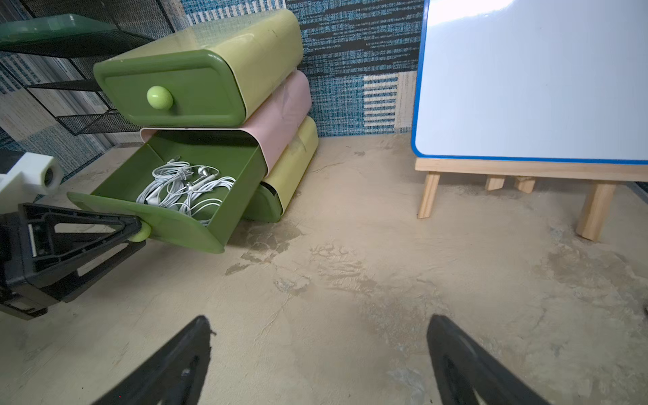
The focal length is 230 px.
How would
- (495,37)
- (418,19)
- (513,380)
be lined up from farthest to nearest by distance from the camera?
(418,19) > (495,37) > (513,380)

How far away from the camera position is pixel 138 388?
2.38 inches

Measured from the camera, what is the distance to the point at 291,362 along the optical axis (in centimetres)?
23.1

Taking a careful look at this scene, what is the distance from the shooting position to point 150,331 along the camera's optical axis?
274 mm

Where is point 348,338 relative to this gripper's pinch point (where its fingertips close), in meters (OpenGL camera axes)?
(0.029, -0.083, -0.143)

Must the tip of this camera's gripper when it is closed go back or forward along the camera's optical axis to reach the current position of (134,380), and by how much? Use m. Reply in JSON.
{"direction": "back", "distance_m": 0.032}

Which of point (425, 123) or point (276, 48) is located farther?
point (276, 48)

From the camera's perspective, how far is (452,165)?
0.28 m

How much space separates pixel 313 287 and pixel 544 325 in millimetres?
236

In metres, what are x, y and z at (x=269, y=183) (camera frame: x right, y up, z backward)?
(-0.072, 0.023, -0.322)

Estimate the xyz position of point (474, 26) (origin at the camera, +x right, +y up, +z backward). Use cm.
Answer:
(16.0, 16.8, -23.4)

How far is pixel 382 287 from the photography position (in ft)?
0.89

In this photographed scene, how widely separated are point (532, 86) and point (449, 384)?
288 mm

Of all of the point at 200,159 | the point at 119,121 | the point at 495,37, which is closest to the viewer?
the point at 495,37

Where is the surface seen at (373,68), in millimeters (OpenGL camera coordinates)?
(110, 255, -470)

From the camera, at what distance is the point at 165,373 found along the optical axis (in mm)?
69

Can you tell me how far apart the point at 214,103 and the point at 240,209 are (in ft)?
0.38

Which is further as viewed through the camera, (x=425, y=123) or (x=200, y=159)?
(x=200, y=159)

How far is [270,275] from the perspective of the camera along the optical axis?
304mm

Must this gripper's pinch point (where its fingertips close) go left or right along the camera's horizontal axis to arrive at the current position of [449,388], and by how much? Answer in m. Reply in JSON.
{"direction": "right", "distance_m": 0.046}

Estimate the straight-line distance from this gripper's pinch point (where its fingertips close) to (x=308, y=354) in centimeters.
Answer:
16.9

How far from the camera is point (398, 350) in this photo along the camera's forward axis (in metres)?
0.23

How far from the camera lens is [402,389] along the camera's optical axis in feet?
0.67

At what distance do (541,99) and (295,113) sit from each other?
0.984 feet

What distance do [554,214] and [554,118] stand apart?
0.446ft

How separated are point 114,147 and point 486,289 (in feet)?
3.16
